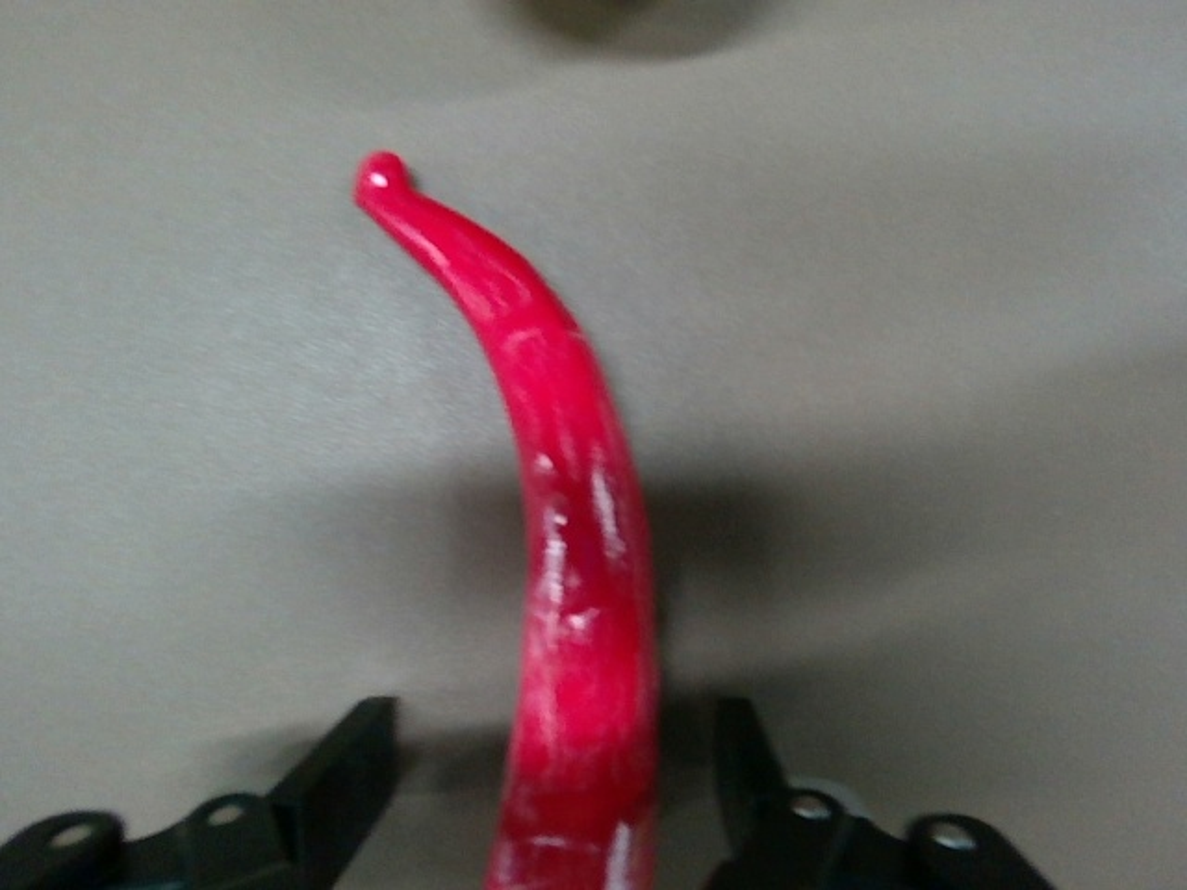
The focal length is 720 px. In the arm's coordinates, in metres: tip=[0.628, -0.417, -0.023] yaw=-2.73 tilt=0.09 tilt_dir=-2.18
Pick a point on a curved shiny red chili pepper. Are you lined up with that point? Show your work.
Curved shiny red chili pepper: pixel (579, 792)
Where the gripper would land: (554, 724)
Error right in the image ≈ 0.005 m
Error up in the image ≈ 0.006 m, ignoring height (the point only appears below the landing spot because of the viewpoint)
Image right, in the arm's axes = (cos(yaw), sin(yaw)) = (cos(-2.73), sin(-2.73)) = (-0.916, -0.400)
Image up, in the arm's axes = (-sin(yaw), cos(yaw)) = (0.400, -0.916)
Move = error right × image right + error up × image up = 0.005 × (-0.916, -0.400) + 0.006 × (0.400, -0.916) = (-0.002, -0.007) m
New position = tip + move = (0.628, -0.417) + (-0.002, -0.007) = (0.626, -0.424) m
Distance to move = √((-0.002)² + (-0.007)²) = 0.007 m
Lined up (within 0.02 m)? 0.007 < 0.02, so yes
